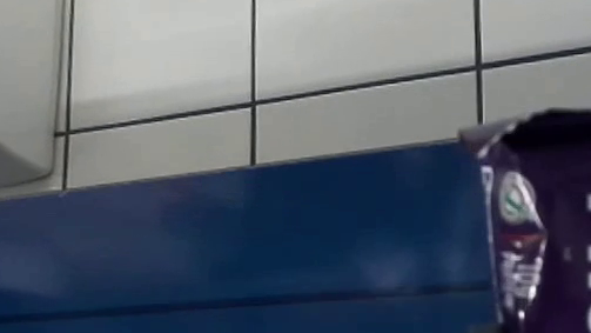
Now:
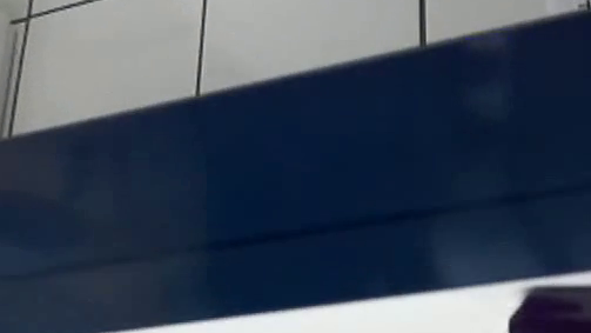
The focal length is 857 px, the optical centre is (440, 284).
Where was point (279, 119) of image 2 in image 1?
[404, 182]
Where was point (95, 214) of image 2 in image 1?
[247, 255]
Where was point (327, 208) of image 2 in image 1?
[451, 268]
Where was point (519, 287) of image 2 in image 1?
out of view
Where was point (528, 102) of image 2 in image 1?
out of view
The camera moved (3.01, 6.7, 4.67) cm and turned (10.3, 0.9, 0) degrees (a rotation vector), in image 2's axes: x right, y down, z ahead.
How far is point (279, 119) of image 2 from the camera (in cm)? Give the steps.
In image 1: (404, 182)
Lens distortion: small
With the camera's turn undone = (404, 182) rotated by (-10.3, -0.9, 0) degrees = (391, 337)
Shift in y = 337 − 119 = 218 px
Pixels from centre = 337 − 284 = 53 px
Depth = (focal length × move down − pixels from centre × move ahead) ÷ shift = (857 × 6.7 − 53 × 4.67) ÷ 218 = (5741.9 − 247.51) ÷ 218 = 5494.39 ÷ 218 = 25.2 cm
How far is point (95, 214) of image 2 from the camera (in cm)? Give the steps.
In image 1: (247, 255)
Lens distortion: small
With the camera's turn undone = (247, 255) rotated by (-10.3, -0.9, 0) degrees = (231, 410)
Shift in y = 410 − 214 = 196 px
Pixels from centre = 410 − 284 = 126 px
Depth = (focal length × move down − pixels from centre × move ahead) ÷ shift = (857 × 6.7 − 126 × 4.67) ÷ 196 = (5741.9 − 588.42) ÷ 196 = 5153.48 ÷ 196 = 26.3 cm
